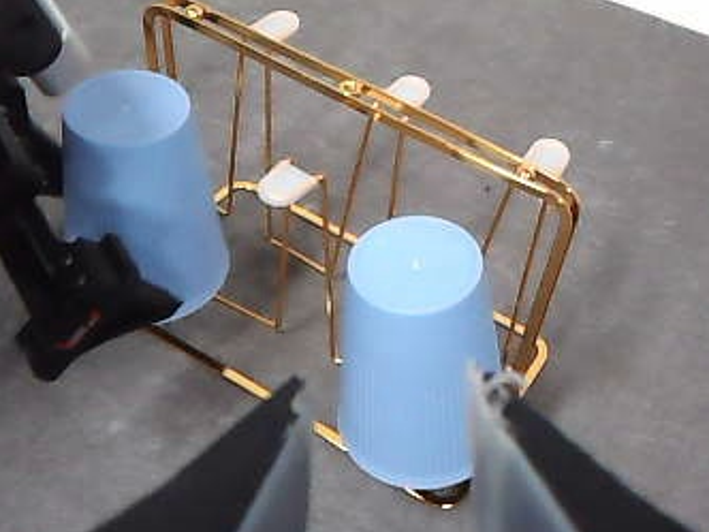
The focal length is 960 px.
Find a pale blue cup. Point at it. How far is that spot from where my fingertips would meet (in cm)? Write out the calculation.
Where the fingertips would meet: pixel (406, 398), depth ≈ 13.4 cm
Pale blue cup: pixel (137, 184), depth ≈ 41.1 cm
Forward = object depth - fingertip depth = 41.1 - 13.4 = 27.7 cm
Right of the fingertips ≈ -11.5 cm
Down from the fingertips ≈ -3.8 cm
Straight-line distance = sqrt(forward^2 + right^2 + down^2) = sqrt(27.7^2 + (-11.5)^2 + (-3.8)^2) = 30.2 cm
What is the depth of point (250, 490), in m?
0.094
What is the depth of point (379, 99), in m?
0.428
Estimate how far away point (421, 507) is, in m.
0.475
